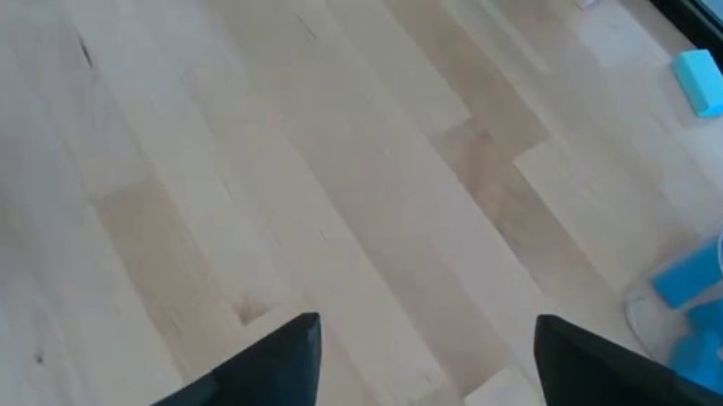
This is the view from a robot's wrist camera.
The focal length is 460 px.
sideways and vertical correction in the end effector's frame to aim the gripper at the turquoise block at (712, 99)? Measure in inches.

right by 10.4 inches, up by 1.8 inches

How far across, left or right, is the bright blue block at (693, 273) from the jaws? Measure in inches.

right by 7.7 inches

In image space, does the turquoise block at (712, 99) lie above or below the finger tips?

above

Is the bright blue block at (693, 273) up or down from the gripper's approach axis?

down

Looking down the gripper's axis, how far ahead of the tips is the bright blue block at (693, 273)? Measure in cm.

roughly 19.3 centimetres

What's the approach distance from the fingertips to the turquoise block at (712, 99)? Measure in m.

roughly 0.316 metres

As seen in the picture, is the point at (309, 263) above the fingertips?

yes

